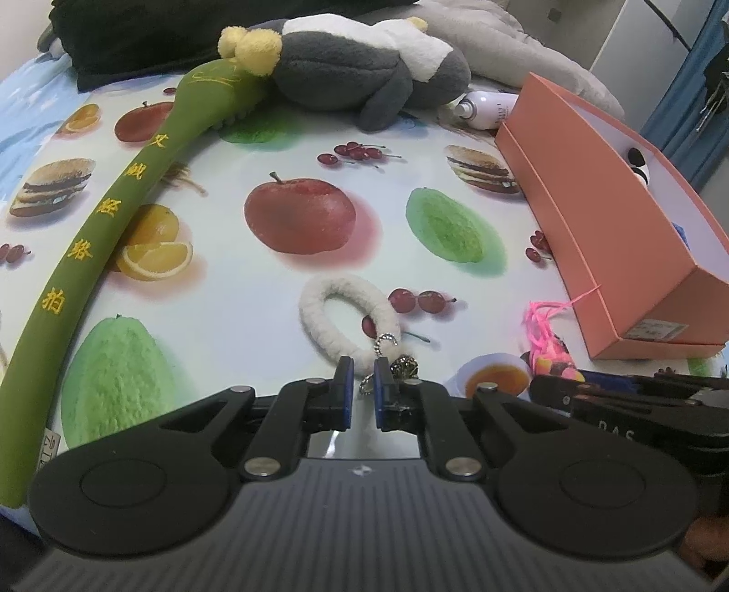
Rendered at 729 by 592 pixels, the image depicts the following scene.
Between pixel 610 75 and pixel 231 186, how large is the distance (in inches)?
85.21

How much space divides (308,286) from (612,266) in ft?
0.777

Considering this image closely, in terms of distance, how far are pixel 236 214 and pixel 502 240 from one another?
0.229 meters

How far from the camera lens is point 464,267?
0.258 m

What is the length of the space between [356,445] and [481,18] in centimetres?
105.4

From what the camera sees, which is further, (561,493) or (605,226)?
(605,226)

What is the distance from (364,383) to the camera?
0.564 ft

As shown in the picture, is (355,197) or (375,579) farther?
(355,197)

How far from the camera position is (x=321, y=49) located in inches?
10.21

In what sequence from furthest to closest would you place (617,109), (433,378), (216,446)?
(617,109)
(433,378)
(216,446)

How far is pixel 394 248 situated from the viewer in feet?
0.827

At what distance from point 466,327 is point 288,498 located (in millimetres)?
191

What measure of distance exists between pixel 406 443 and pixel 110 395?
0.534ft

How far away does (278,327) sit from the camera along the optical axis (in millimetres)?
192

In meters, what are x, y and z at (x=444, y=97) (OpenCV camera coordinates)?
(0.103, -0.244, 0.383)

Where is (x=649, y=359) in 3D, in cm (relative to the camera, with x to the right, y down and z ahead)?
(29.2, 7.4, 25.0)

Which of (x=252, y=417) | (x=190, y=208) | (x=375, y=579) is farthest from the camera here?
(x=190, y=208)

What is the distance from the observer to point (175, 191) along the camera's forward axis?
9.28 inches

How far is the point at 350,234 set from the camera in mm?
251

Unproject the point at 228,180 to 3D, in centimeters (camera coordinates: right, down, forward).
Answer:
(-11.1, -8.8, 25.8)

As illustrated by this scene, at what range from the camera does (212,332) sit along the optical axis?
0.590 feet

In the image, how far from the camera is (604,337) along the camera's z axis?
22.0 cm

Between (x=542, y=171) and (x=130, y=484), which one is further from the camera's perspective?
(x=542, y=171)
